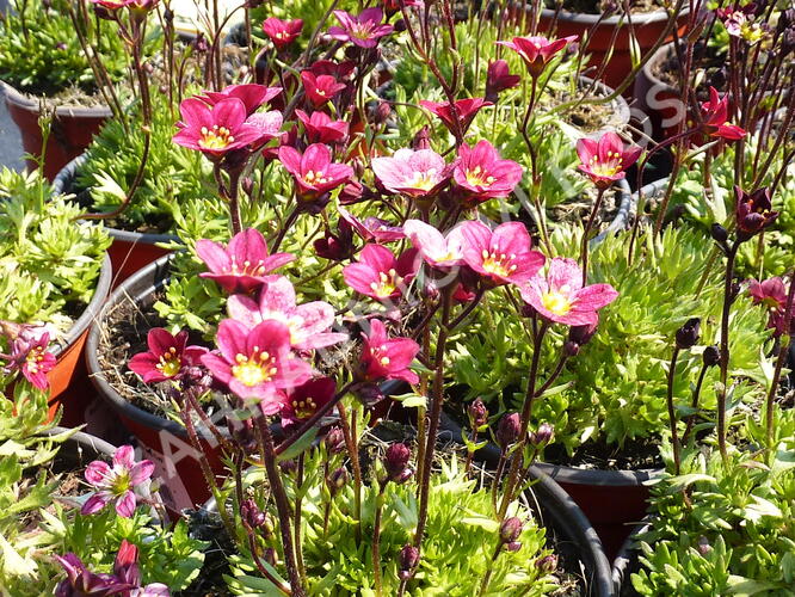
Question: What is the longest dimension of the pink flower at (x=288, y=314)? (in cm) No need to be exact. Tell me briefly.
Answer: I'd put the pink flower at (x=288, y=314) at 2 centimeters.

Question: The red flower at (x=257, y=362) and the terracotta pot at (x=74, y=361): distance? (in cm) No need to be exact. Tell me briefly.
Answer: ~17 centimeters

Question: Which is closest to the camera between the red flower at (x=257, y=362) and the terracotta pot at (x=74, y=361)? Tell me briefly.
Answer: The red flower, by the look of it.

